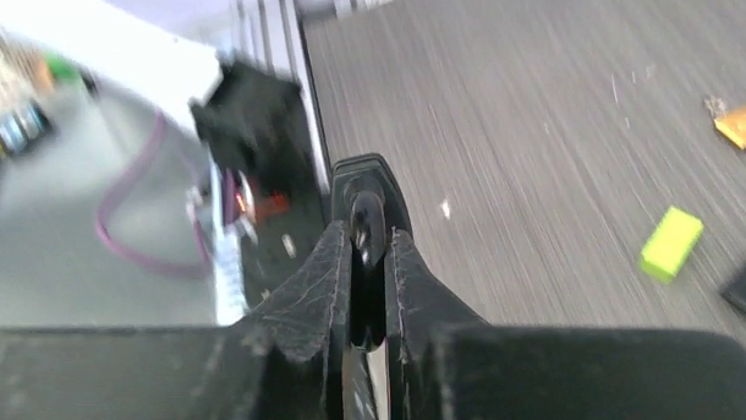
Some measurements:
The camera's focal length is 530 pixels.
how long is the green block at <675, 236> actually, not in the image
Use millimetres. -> ~55 millimetres
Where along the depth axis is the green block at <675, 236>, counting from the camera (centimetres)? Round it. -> ~40 centimetres
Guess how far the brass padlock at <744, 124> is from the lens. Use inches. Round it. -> ~18 inches
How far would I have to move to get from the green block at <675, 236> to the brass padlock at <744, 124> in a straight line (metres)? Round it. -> ~0.14 metres
